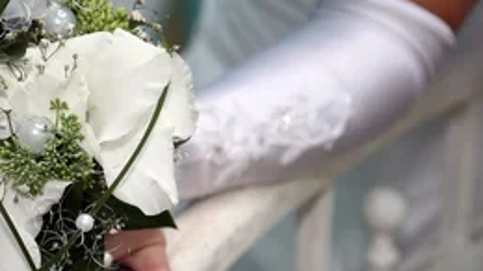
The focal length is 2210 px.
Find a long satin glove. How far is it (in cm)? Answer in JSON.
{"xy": [313, 91], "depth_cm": 148.1}
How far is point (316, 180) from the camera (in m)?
1.511
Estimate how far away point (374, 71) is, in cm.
150.4
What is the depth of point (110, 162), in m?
1.188
